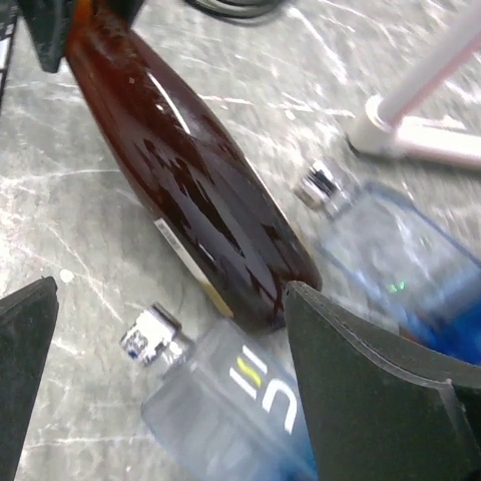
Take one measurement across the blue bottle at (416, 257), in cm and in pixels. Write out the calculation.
Actual size ~ 6.4 cm
Endpoints: (377, 303), (441, 229)
Size in the image = sqrt((441 - 377)**2 + (303 - 229)**2) = 98 px
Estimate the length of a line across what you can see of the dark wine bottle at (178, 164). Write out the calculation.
Actual size ~ 6.6 cm
Endpoints: (136, 192), (227, 132)
Size in the image = sqrt((227 - 136)**2 + (192 - 132)**2) = 109 px
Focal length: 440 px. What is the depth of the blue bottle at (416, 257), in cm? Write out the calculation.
Distance from the camera = focal length * actual size / size in the image = 440 * 6.4 / 98 = 28.7 cm
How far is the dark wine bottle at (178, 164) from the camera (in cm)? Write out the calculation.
Distance from the camera = focal length * actual size / size in the image = 440 * 6.6 / 109 = 26.6 cm
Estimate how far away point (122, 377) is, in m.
0.317
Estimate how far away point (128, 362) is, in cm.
32.1
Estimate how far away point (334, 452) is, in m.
0.099
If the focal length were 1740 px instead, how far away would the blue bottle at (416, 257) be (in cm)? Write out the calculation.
Distance from the camera = focal length * actual size / size in the image = 1740 * 6.4 / 98 = 113.6 cm
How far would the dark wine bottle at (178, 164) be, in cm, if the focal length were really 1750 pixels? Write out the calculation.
Distance from the camera = focal length * actual size / size in the image = 1750 * 6.6 / 109 = 106.0 cm
